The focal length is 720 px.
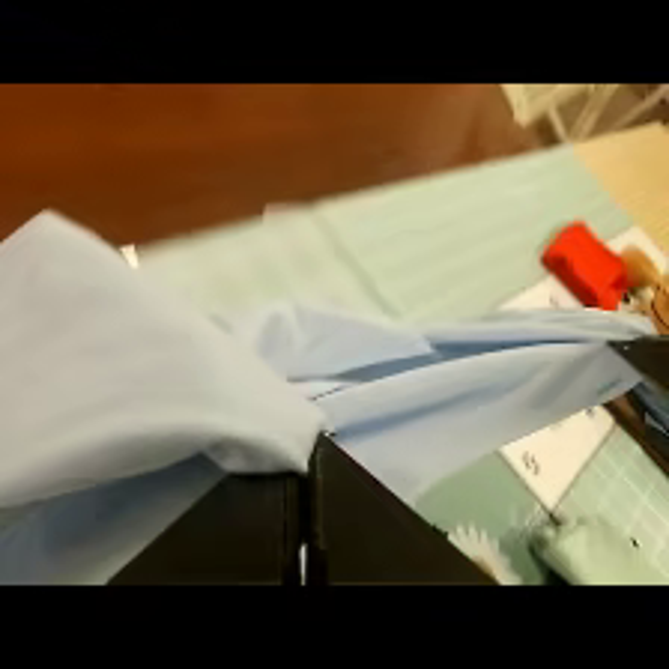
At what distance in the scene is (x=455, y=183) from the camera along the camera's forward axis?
3.746ft

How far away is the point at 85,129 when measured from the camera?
89.3 cm

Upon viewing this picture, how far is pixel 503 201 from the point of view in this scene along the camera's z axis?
113.2cm

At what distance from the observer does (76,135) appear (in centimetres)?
88.0
